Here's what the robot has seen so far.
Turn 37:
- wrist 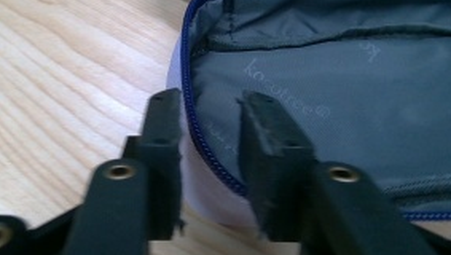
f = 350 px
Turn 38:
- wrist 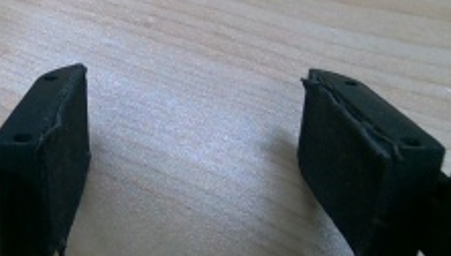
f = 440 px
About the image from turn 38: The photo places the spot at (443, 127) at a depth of 0.122m.
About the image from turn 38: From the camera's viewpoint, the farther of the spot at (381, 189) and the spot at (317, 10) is the spot at (317, 10).
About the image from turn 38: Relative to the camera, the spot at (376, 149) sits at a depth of 0.072m.
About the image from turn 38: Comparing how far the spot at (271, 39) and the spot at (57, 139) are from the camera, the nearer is the spot at (57, 139).
